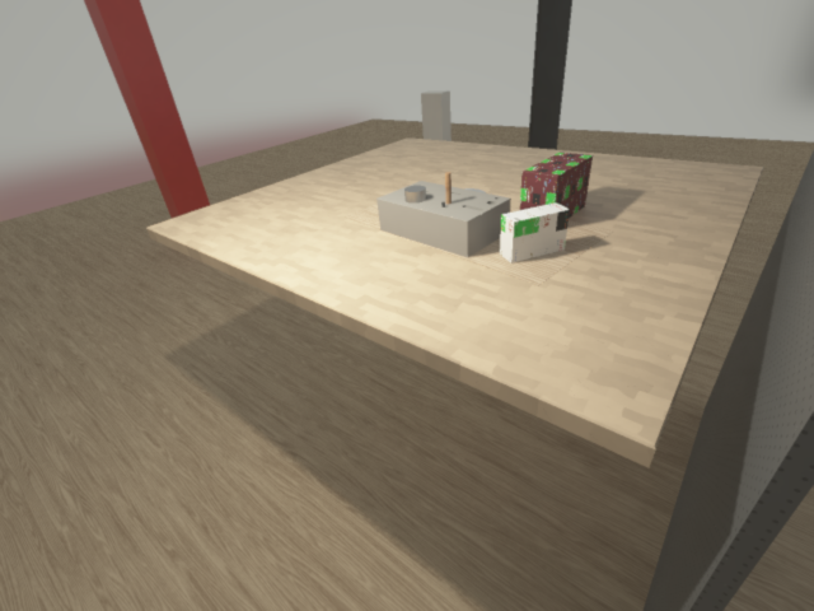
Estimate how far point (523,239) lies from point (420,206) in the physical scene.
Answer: roughly 192 mm
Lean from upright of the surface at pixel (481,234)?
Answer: roughly 0°
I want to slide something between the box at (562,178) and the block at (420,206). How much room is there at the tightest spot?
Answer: roughly 40 mm
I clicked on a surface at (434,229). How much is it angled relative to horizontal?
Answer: roughly 90°
